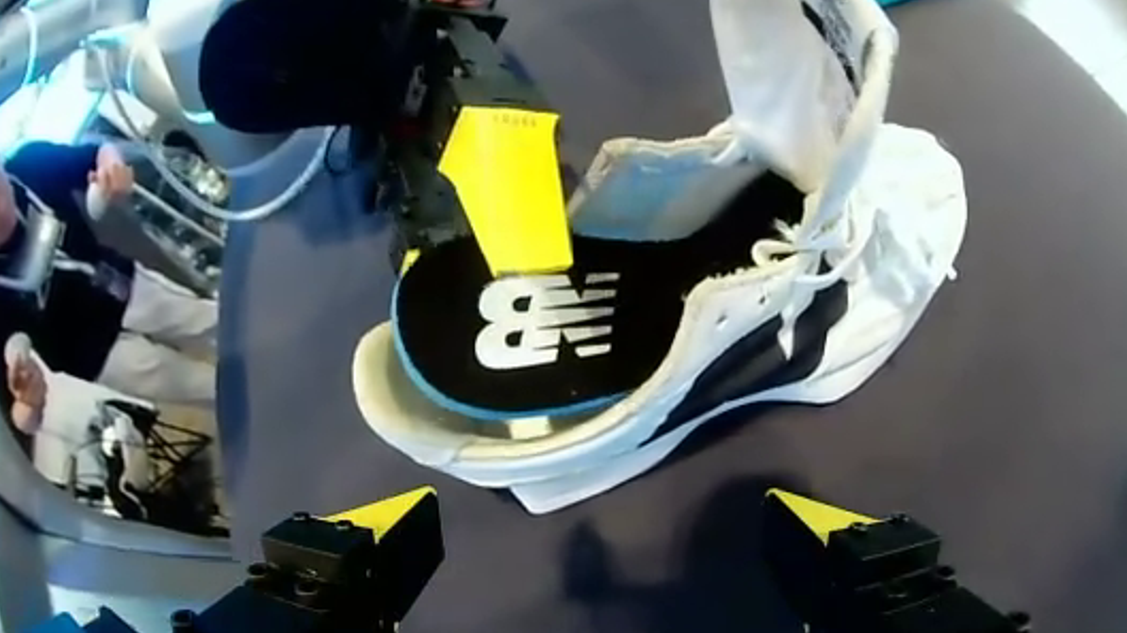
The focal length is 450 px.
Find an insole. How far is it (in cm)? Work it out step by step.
Location: (623, 288)
Opposite edges: (592, 237), (624, 392)
Size in pixels = √((624 - 592)² + (392 - 237)²) = 158 px
Real size ≈ 4.8 cm
Depth = focal length · real size / size in pixels = 450 · 4.8 / 158 = 13.7 cm
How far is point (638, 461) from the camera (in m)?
0.20
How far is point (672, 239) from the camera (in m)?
0.16
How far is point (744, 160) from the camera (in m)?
0.14
